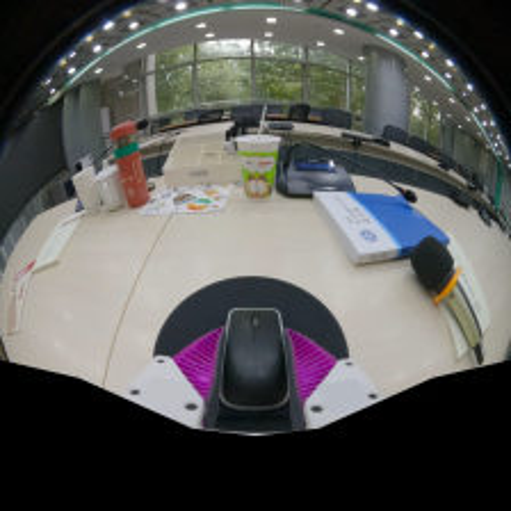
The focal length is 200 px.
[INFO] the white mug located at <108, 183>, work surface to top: 0.112 m
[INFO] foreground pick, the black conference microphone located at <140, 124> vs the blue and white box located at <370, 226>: the blue and white box
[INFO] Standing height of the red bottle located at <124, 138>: 0.205 m
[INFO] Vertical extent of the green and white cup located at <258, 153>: 0.135 m
